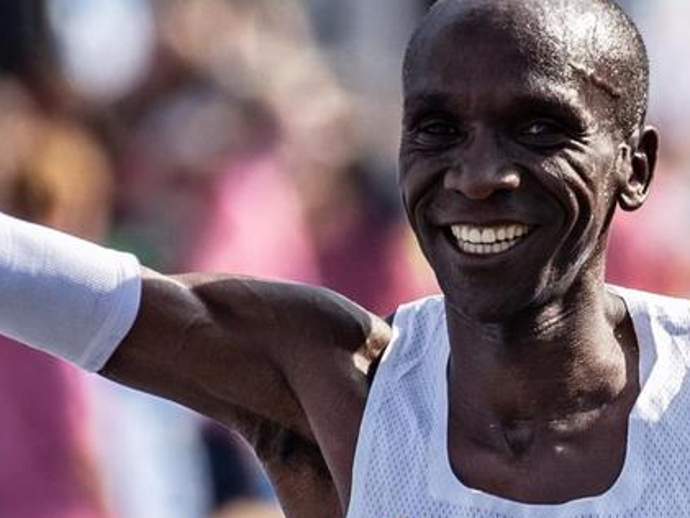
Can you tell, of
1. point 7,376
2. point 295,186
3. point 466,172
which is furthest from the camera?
point 295,186

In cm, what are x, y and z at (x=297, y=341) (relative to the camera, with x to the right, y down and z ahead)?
(-5, 9, 676)

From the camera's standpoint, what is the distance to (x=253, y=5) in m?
23.3

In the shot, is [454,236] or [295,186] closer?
[454,236]

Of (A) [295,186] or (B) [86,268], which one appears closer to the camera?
(B) [86,268]

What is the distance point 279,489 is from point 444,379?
0.35 meters

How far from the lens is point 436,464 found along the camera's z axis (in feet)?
21.2

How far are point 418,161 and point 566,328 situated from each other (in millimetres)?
329

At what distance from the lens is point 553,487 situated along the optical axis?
6395 mm

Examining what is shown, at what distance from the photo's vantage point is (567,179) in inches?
246

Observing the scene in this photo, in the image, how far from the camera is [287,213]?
18.8 m

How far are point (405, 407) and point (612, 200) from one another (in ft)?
1.10

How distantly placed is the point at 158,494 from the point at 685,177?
14170mm

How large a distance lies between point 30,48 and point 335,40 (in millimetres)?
9581

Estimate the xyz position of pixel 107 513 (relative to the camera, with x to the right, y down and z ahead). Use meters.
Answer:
(-0.67, 0.72, 16.64)

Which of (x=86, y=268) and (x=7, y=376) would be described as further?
(x=7, y=376)

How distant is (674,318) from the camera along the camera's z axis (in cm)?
670

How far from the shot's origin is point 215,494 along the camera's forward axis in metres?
19.7

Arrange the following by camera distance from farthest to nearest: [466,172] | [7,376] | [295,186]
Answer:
1. [295,186]
2. [7,376]
3. [466,172]

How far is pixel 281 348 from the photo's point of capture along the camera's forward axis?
6.77 metres

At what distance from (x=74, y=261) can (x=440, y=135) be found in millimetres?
601

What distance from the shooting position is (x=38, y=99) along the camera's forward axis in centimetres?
1803

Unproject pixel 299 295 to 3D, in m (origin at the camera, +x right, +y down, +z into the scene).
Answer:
(-0.05, 0.04, 6.83)
